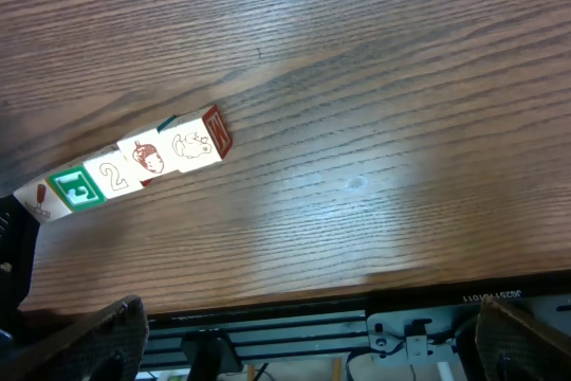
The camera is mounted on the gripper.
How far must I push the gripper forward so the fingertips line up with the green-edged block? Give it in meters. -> 0.138 meters
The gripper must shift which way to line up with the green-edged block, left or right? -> Left
